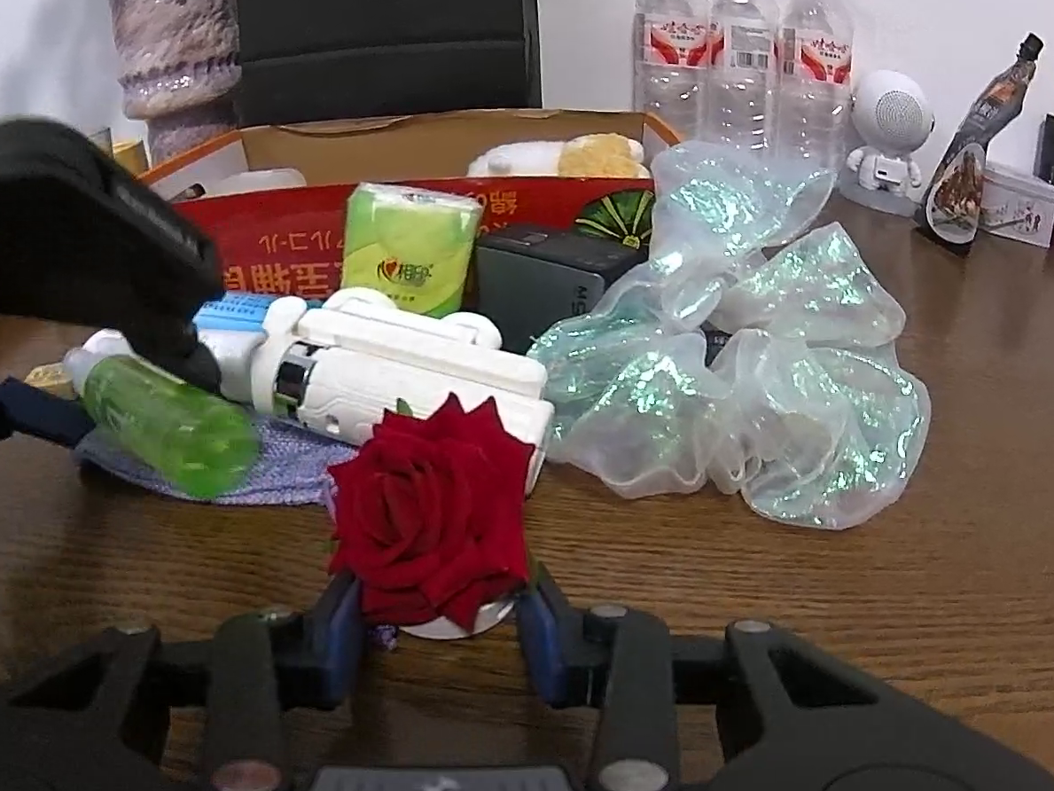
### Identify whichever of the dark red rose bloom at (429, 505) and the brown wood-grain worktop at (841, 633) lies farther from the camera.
The brown wood-grain worktop

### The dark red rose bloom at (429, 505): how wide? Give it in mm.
38 millimeters

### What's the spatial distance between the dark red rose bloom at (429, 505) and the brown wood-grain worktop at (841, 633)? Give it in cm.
12.2 centimeters

